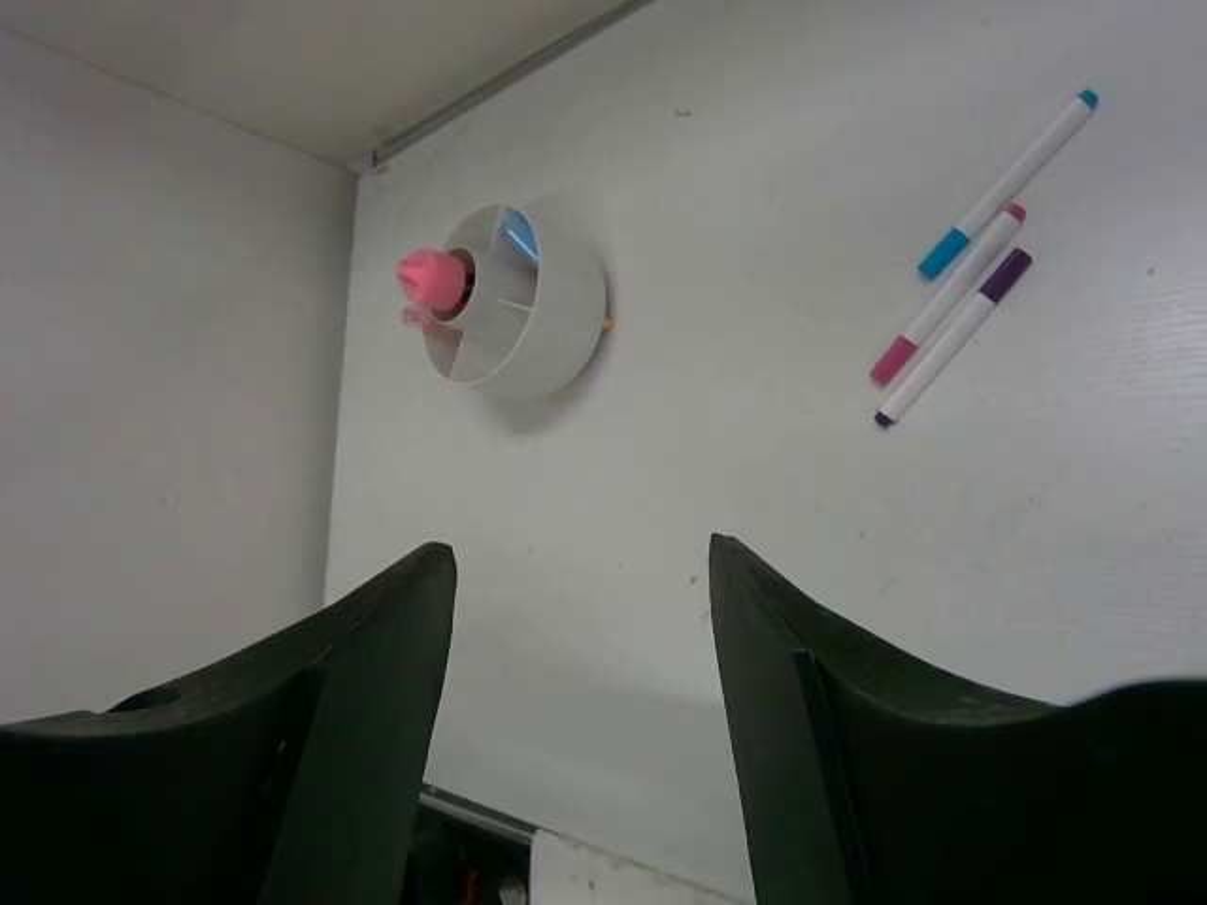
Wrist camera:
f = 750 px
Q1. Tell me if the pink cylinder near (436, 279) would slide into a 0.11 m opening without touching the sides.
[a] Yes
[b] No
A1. [a]

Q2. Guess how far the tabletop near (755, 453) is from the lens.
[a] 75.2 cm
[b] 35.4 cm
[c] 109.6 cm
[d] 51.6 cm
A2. [d]

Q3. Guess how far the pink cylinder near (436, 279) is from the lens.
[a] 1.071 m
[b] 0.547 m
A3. [b]

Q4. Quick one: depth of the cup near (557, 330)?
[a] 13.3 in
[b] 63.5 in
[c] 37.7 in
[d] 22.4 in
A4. [d]

